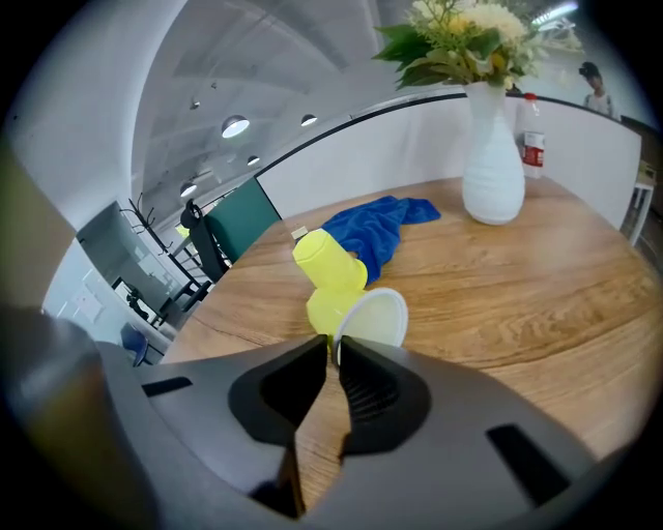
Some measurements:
Checking pixel 469,243 against pixel 225,294, the farther from the camera turns out to be pixel 225,294.
Of pixel 287,164 and pixel 358,121, the one with the larger depth is pixel 287,164.
Of pixel 235,199 and pixel 230,135, the camera is closer to pixel 235,199.
Looking through the camera, pixel 386,261 is about 0.212 meters away.
The Euclidean distance from pixel 469,243 to pixel 230,135 measures 3.301 meters.
